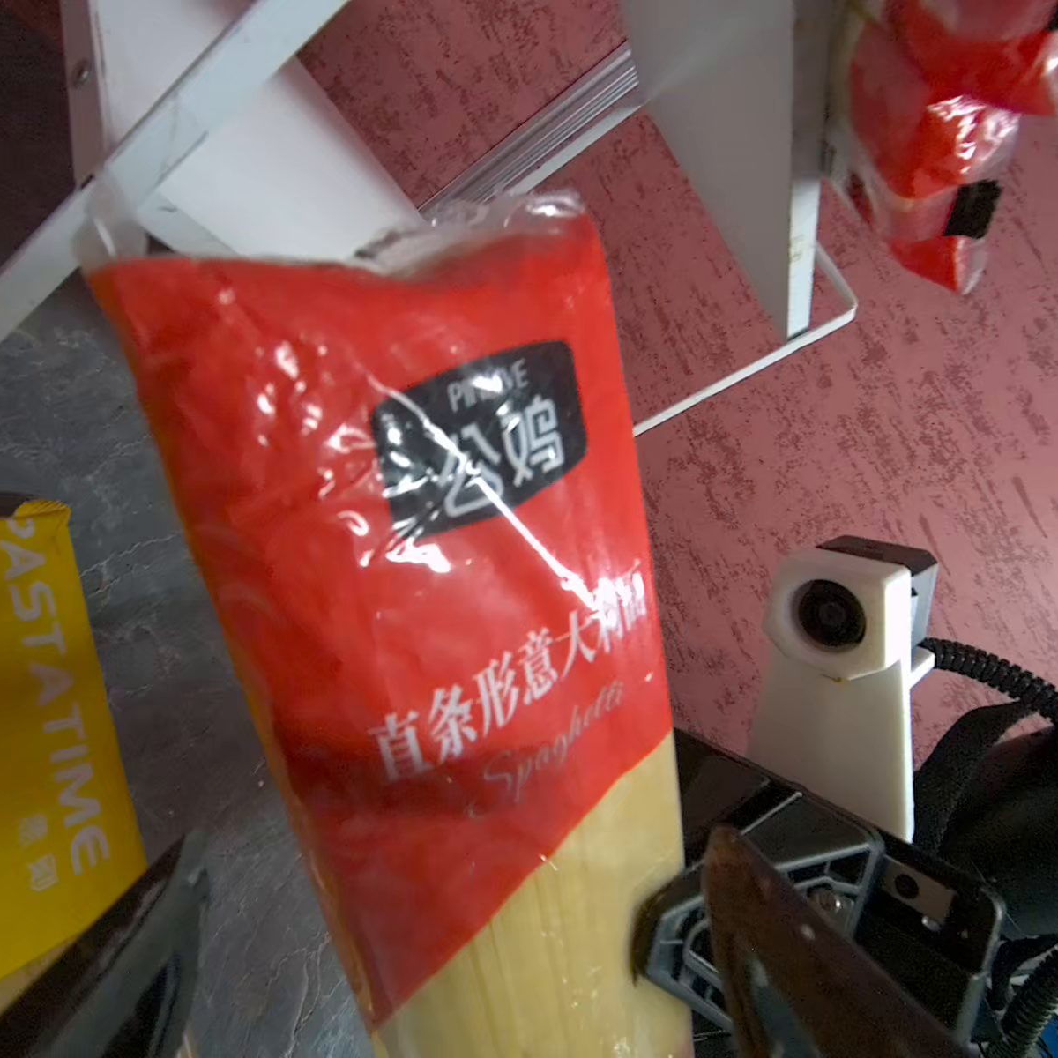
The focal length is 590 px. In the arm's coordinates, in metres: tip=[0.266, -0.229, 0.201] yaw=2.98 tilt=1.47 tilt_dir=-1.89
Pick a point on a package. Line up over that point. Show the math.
Package: at (395, 424)
Spot straight below the gripper: (416, 875)
Offset right in the image ≈ -0.053 m
Offset up in the image ≈ 0.030 m
Image right, in the arm's axes = (cos(yaw), sin(yaw)) = (cos(2.98), sin(2.98)) = (-0.987, 0.161)
Image up, in the arm's axes = (-sin(yaw), cos(yaw)) = (-0.161, -0.987)
Move = offset right * image right + offset up * image up = -0.053 * (-0.987, 0.161) + 0.030 * (-0.161, -0.987) = (0.047, -0.038) m
New position = tip + move = (0.266, -0.229) + (0.047, -0.038) = (0.313, -0.267) m
Distance to move = sqrt(0.047^2 + (-0.038)^2) = 0.060 m
Lined up to begin with (within 0.02 m)? 0.060 >= 0.02, so no
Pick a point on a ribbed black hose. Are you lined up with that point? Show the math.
Ribbed black hose: at (1054, 703)
Spot straight below the gripper: (416, 875)
Offset right in the image ≈ 0.177 m
Offset up in the image ≈ 0.083 m
Image right, in the arm's axes = (cos(yaw), sin(yaw)) = (cos(2.98), sin(2.98)) = (-0.987, 0.161)
Image up, in the arm's axes = (-sin(yaw), cos(yaw)) = (-0.161, -0.987)
Move = offset right * image right + offset up * image up = 0.177 * (-0.987, 0.161) + 0.083 * (-0.161, -0.987) = (-0.188, -0.053) m
New position = tip + move = (0.266, -0.229) + (-0.188, -0.053) = (0.078, -0.282) m
Distance to move = sqrt((-0.188)^2 + (-0.053)^2) = 0.195 m
Lined up (within 0.02 m)? 0.195 >= 0.02, so no
